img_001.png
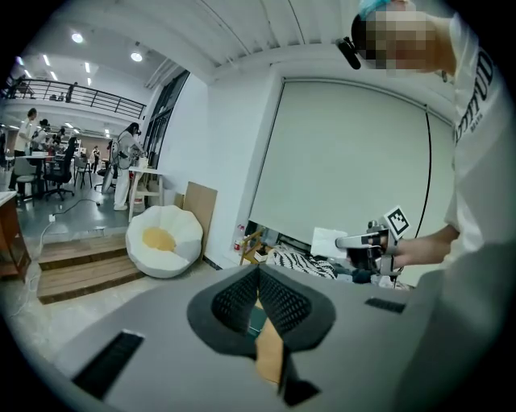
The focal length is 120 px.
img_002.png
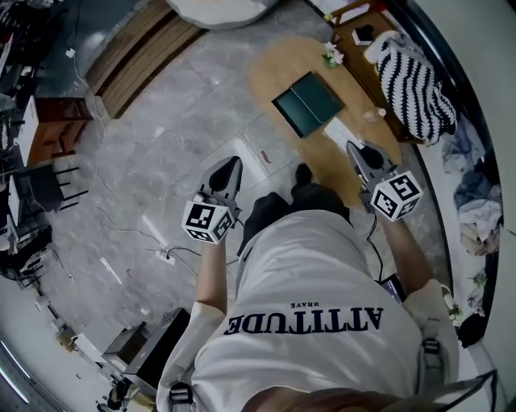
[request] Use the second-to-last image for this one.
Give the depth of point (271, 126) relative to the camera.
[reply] about 1240 mm
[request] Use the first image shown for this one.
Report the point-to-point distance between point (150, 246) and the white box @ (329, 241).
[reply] about 1561 mm
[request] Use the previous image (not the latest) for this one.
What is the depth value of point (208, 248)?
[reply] about 1492 mm
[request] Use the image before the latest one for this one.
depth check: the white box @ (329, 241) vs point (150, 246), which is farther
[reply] point (150, 246)
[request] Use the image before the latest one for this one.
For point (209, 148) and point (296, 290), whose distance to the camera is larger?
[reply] point (209, 148)
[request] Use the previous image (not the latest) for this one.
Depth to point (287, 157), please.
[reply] about 1206 mm
